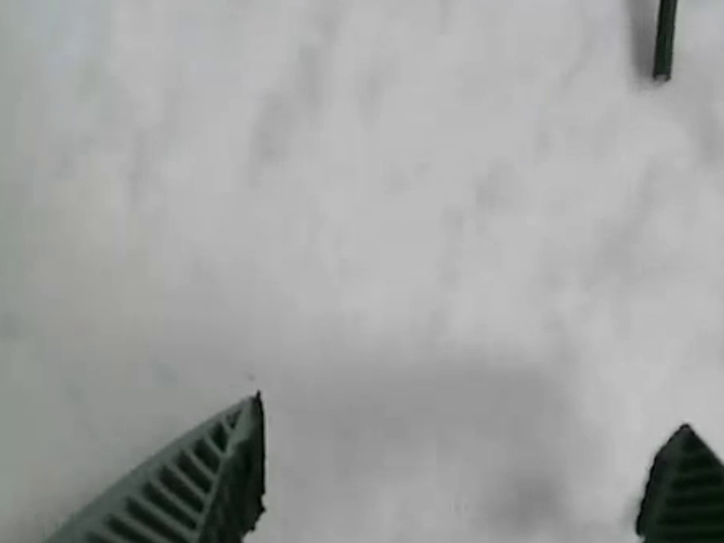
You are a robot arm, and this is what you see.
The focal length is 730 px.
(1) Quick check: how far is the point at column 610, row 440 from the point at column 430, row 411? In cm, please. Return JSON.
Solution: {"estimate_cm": 3.2}
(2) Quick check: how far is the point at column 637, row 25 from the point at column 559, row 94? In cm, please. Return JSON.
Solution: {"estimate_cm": 2.1}
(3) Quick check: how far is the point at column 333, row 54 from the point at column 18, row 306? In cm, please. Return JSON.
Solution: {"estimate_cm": 7.7}
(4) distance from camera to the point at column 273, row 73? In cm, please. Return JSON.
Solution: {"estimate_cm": 14.2}
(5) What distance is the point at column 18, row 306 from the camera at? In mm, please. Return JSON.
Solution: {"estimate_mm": 133}
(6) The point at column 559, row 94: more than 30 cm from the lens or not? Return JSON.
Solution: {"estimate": false}
